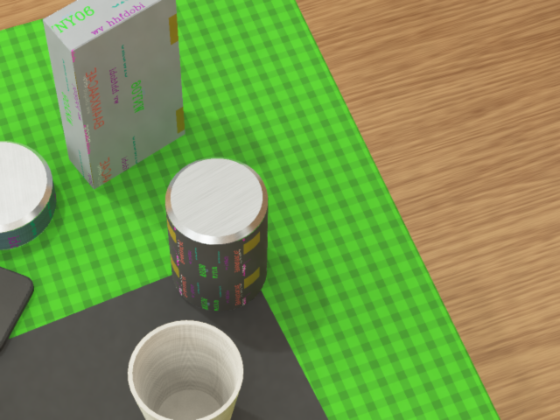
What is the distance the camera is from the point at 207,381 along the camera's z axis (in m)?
1.129

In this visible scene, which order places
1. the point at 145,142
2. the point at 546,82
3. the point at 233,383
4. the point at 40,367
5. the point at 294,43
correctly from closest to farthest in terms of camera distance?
1. the point at 233,383
2. the point at 40,367
3. the point at 145,142
4. the point at 294,43
5. the point at 546,82

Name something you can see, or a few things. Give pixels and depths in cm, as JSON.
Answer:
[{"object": "box", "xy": [115, 81], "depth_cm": 114.6}]

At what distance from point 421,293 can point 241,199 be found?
17.8cm

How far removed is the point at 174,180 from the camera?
1.113m

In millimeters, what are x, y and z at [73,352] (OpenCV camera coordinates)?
(-155, 107, 1162)

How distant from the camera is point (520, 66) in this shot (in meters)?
2.144

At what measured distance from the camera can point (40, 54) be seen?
130.8 cm

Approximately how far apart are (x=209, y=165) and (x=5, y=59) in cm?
27.5

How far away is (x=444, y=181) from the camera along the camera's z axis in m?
2.043

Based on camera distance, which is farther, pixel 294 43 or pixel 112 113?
pixel 294 43

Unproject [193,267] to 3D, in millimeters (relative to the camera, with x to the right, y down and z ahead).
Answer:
(-63, 42, 1126)

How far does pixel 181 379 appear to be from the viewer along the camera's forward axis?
113.1 centimetres

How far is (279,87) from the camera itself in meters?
1.293

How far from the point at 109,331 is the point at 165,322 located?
4.3 centimetres

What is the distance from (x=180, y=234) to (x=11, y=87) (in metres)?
0.273

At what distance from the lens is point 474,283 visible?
6.444 ft

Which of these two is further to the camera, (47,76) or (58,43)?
(47,76)
